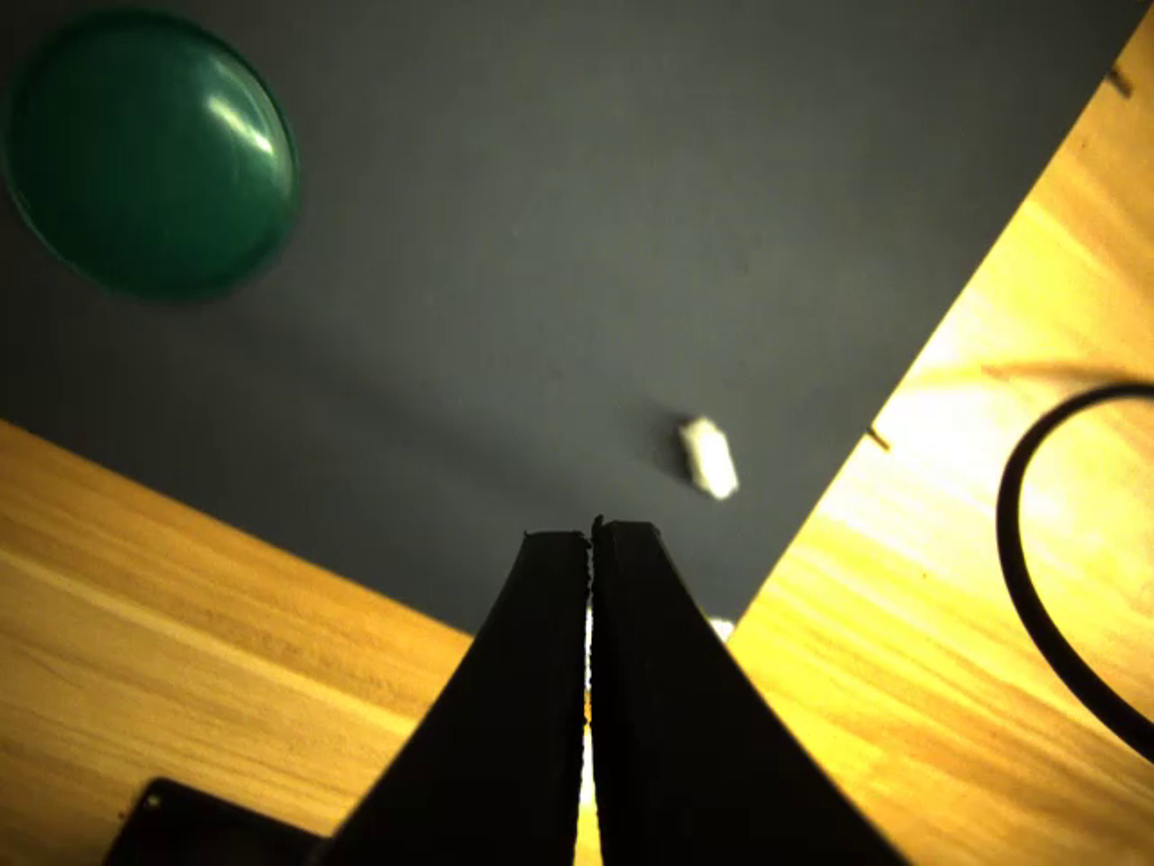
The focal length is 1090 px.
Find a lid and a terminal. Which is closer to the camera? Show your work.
Lid: pixel (150, 152), depth ≈ 30.1 cm
Terminal: pixel (707, 457), depth ≈ 34.6 cm
Compare the depths: 30.1 < 34.6
Answer: lid
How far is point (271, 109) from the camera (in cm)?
30.6
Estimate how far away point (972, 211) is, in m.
0.357
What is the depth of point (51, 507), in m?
0.317
